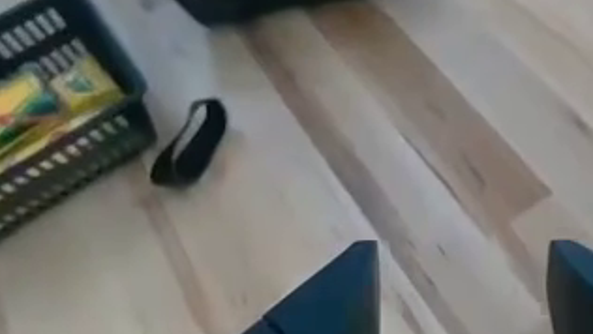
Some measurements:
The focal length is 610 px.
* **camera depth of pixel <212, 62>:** 0.406 m
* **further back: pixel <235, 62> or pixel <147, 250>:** Pixel <235, 62>
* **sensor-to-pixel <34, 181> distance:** 0.349 m
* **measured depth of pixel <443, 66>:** 0.358 m
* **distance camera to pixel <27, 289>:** 0.356 m
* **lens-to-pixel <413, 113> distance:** 0.347 m
